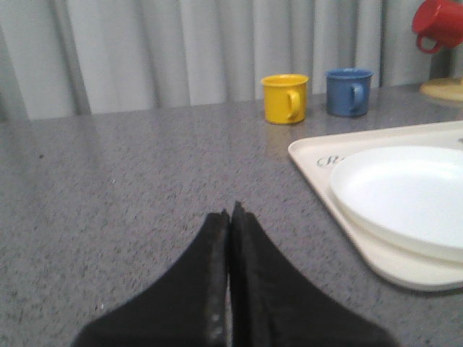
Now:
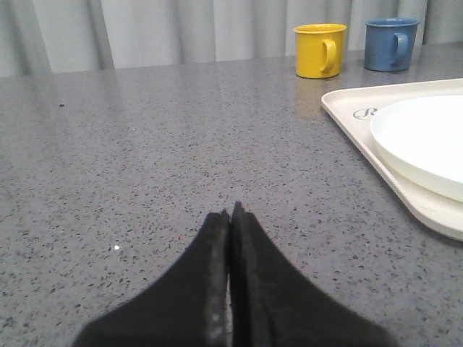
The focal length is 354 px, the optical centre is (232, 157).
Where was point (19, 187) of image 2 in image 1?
[4, 247]
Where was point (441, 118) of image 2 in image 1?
[393, 167]
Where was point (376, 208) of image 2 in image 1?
[338, 257]
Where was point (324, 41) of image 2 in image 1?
[289, 92]
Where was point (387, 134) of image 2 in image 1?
[346, 183]
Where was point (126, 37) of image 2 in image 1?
[104, 84]
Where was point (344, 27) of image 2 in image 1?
[307, 78]
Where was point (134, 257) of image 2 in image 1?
hidden
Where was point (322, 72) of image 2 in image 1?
[288, 119]
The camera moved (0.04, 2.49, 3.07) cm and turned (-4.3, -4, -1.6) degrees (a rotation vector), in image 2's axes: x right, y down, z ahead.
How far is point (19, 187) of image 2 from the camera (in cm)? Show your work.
Same point in image 1: (4, 247)
Lens distortion: small
Without the rotation = (4, 247) rotated by (4.3, 4, 1.6) degrees = (39, 210)
Parallax in y = 210 - 187 = 23 px
Pixels from centre = 210 - 157 = 53 px
Depth = (focal length * move down - pixels from centre * move ahead) / parallax = (354 * 2.49 - 53 * 3.07) / 23 = (881.46 - 162.71) / 23 = 718.75 / 23 = 31.2 cm
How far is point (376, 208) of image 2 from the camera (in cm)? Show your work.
Same point in image 1: (338, 257)
Lens distortion: small
Without the rotation = (338, 257) rotated by (4.3, 4, 1.6) degrees = (361, 234)
Parallax in y = 234 - 208 = 26 px
Pixels from centre = 234 - 157 = 77 px
Depth = (focal length * move down - pixels from centre * move ahead) / parallax = (354 * 2.49 - 77 * 3.07) / 26 = (881.46 - 236.39) / 26 = 645.07 / 26 = 24.8 cm
